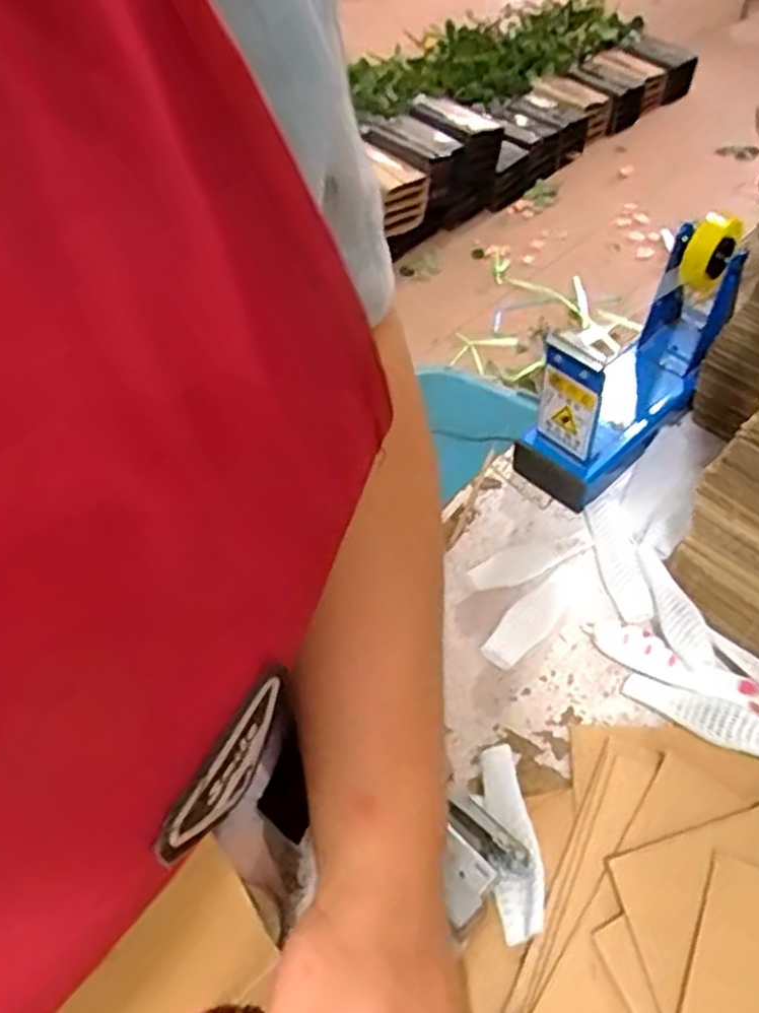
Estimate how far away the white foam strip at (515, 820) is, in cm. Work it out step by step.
Edges: (494, 745), (528, 941)
Real size ≈ 9.8 cm
Apparent size = sqrt((528 - 494)^2 + (941 - 745)^2) = 199 px
Focal length ≈ 800 px
Distance from the camera = focal length * real size / apparent size = 800 * 9.8 / 199 = 39.4 cm
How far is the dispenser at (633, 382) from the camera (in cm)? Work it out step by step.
Edges: (517, 473), (746, 250)
Real size ≈ 21.9 cm
Apparent size = sqrt((746 - 517)^2 + (473 - 250)^2) = 320 px
Distance from the camera = focal length * real size / apparent size = 800 * 21.9 / 320 = 54.8 cm
